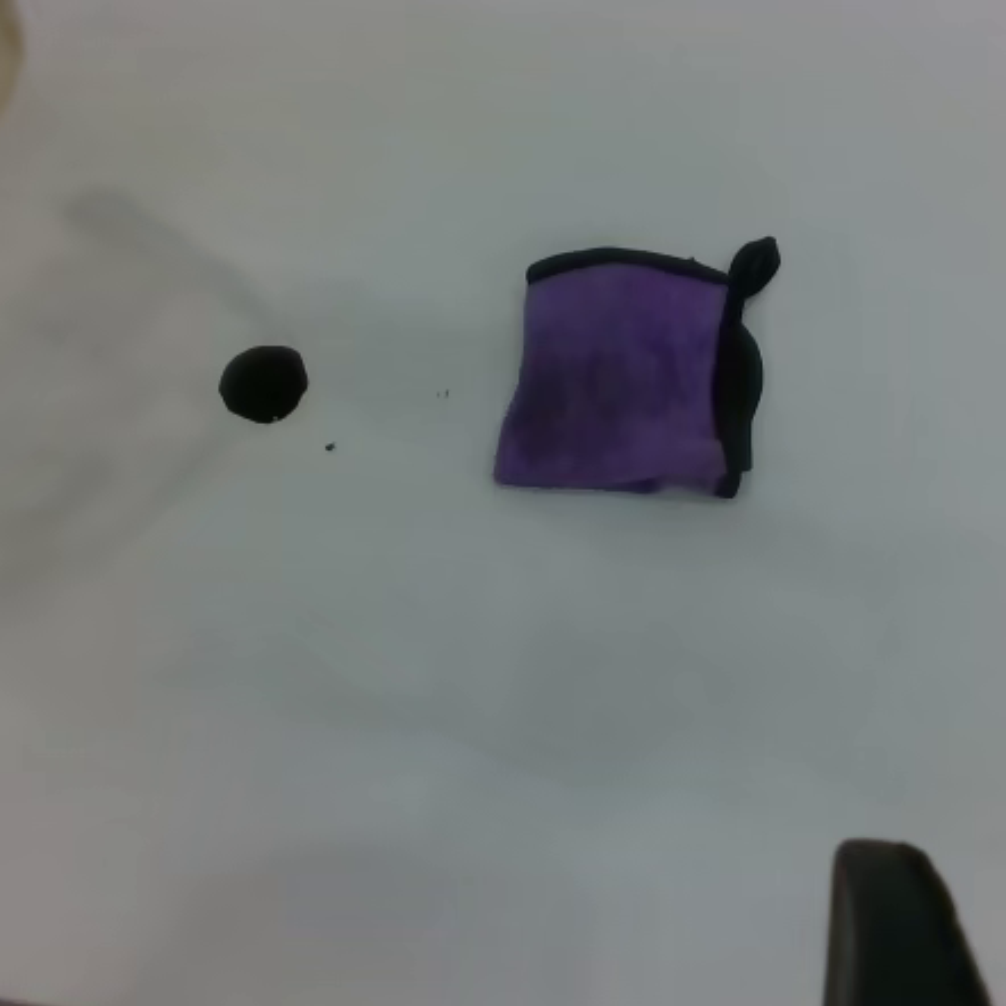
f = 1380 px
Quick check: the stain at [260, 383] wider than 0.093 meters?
No
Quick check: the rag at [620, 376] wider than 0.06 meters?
Yes
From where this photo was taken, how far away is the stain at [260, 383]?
0.610 meters
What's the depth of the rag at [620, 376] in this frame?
0.585 meters
